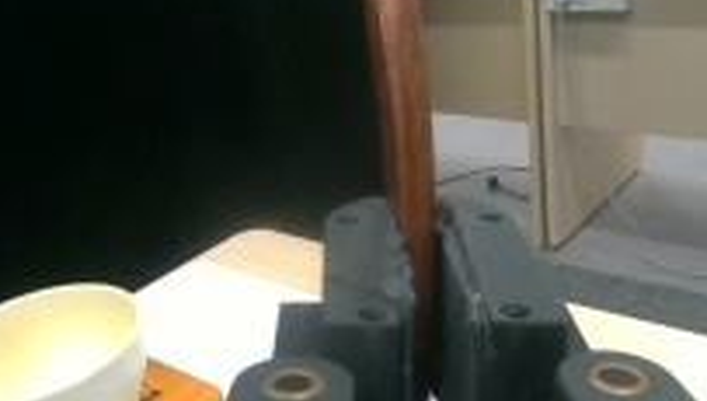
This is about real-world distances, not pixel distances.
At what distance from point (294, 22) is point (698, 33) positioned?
2.594ft

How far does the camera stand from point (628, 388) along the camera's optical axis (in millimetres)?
68

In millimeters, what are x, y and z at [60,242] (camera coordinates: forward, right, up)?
(1156, -449, -64)

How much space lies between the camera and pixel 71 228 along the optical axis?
1168 millimetres

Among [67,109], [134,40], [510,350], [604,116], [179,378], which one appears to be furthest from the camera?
[604,116]

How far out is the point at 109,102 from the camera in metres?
1.199

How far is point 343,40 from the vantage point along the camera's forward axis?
148.0 centimetres

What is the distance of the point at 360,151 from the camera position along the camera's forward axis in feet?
5.200

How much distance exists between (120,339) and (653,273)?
5.102 feet

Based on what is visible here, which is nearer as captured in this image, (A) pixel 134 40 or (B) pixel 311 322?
(B) pixel 311 322

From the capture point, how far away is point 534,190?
74.42 inches

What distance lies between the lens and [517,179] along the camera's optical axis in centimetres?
232.0

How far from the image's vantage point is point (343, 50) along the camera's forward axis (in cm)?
148.7

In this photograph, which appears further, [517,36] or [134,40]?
[517,36]

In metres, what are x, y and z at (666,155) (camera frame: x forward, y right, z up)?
(2.359, 0.971, 0.140)

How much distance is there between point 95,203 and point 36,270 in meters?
0.137

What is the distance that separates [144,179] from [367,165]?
51.6 cm

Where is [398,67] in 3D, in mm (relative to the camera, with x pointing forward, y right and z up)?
(82, 5, 14)

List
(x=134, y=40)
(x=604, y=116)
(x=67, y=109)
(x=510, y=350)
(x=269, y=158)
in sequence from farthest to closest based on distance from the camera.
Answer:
(x=604, y=116) → (x=269, y=158) → (x=134, y=40) → (x=67, y=109) → (x=510, y=350)

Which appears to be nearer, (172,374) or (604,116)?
(172,374)

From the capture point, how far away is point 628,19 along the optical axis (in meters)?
1.568

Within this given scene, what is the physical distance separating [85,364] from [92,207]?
767 millimetres

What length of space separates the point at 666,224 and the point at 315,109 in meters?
1.036
